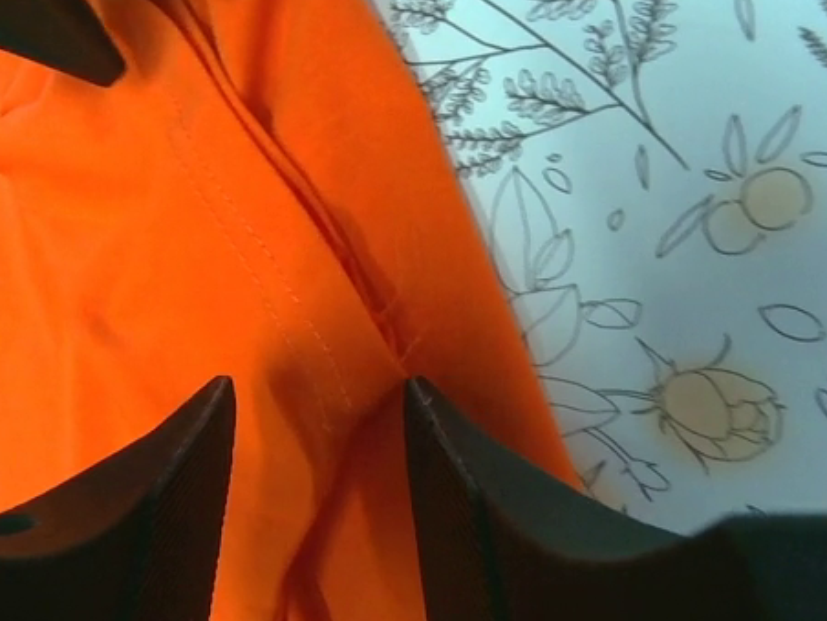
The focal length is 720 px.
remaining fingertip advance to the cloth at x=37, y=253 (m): 0.080
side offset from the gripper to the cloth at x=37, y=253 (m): left: 0.092
